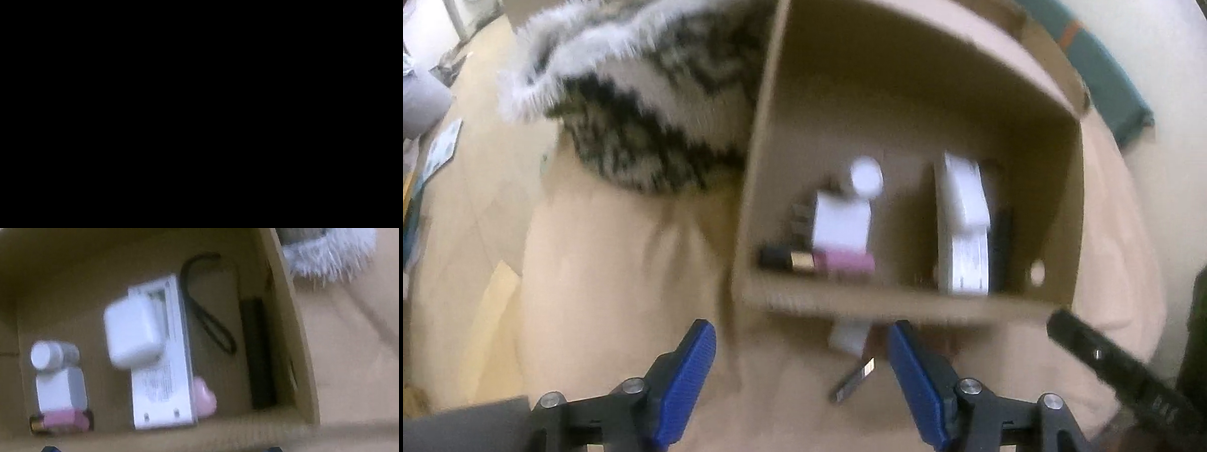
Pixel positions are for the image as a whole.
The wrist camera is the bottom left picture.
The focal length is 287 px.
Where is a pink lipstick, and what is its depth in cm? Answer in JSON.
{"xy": [63, 419], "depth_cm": 24.0}
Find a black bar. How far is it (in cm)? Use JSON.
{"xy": [259, 355], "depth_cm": 20.5}
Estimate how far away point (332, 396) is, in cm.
18.8
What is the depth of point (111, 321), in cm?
20.9
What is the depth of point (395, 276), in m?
0.19
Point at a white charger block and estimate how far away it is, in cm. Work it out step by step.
Pixel: (131, 330)
Endpoints: (130, 294), (140, 368)
Apparent size = √((140 - 130)² + (368 - 294)²) = 75 px
True size ≈ 5.7 cm
Depth = focal length · true size / apparent size = 287 · 5.7 / 75 = 21.8 cm
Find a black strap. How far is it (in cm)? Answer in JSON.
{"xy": [205, 316], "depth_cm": 22.9}
